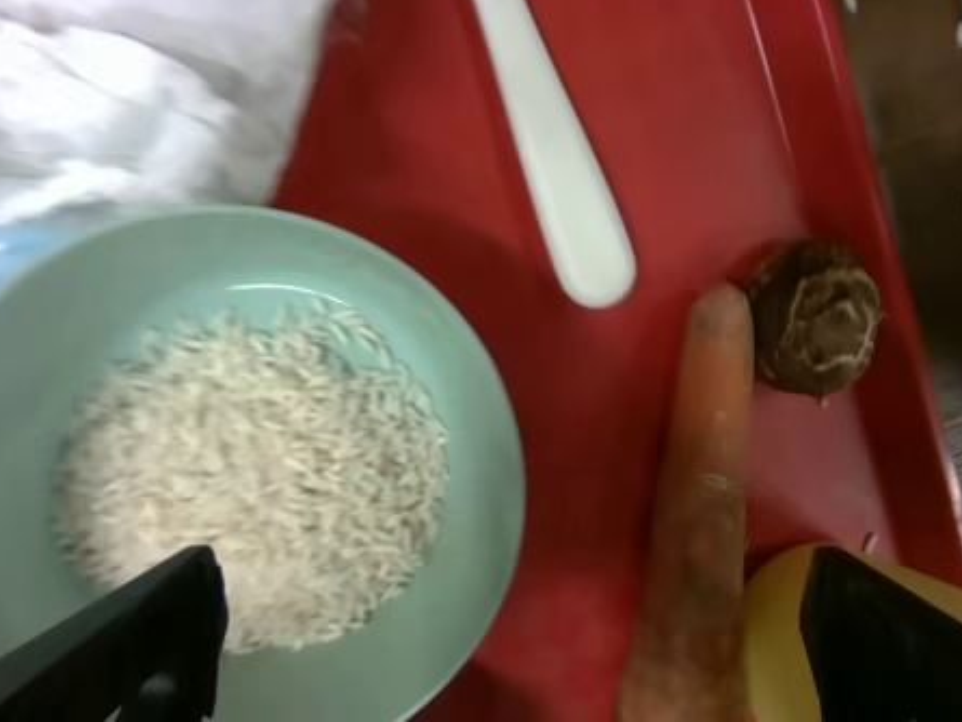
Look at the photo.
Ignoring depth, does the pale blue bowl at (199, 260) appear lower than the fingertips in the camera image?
no
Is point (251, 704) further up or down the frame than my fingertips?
down
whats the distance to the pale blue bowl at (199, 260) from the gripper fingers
4.3 inches
